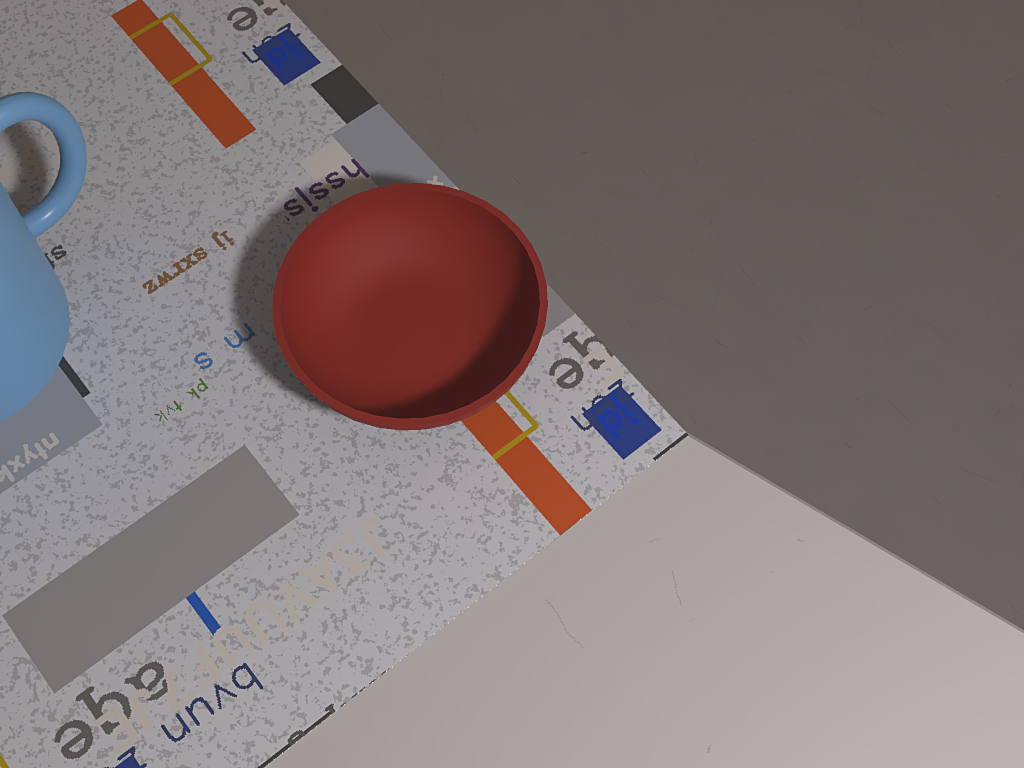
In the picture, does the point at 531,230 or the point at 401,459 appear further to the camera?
the point at 531,230

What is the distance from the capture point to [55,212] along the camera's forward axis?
0.527m

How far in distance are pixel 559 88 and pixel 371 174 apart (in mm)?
1199

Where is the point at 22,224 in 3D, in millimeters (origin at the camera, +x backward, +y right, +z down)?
(-493, -177, -58)

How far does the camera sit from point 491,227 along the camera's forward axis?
53.0 cm

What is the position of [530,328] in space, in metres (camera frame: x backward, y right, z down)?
(-0.514, 0.007, -0.021)

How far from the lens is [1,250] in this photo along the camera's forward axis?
46.5 cm

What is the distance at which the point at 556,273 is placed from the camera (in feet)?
5.295

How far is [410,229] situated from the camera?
1.773ft

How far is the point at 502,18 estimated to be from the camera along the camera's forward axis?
69.74 inches

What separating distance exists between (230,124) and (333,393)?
0.143m

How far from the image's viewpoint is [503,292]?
53.2cm

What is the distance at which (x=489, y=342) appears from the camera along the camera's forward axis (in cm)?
52.9

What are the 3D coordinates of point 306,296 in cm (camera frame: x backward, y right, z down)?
(-52.5, -7.9, -3.4)

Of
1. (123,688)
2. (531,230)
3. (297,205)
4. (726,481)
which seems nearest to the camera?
(123,688)

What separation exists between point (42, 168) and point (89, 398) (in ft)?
0.360

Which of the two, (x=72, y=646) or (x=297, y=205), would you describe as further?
(x=297, y=205)

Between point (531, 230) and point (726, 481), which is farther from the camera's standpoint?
point (531, 230)

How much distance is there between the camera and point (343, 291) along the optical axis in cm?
53.6

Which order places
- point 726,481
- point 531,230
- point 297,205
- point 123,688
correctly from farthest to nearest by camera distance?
point 531,230 → point 297,205 → point 726,481 → point 123,688

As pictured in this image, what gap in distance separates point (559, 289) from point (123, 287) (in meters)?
1.084

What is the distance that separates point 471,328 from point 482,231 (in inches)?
1.50

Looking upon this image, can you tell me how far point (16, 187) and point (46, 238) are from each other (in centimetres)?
2.9
